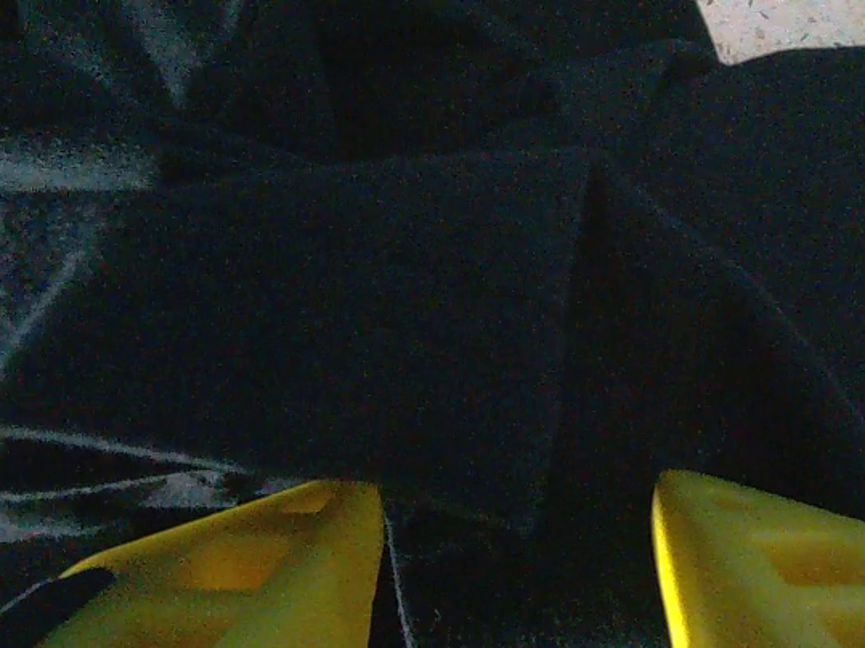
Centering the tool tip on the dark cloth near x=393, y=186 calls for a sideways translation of 15 millimeters to the left.
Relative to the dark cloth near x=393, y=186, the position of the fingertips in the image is lower.
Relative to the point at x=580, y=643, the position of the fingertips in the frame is higher.
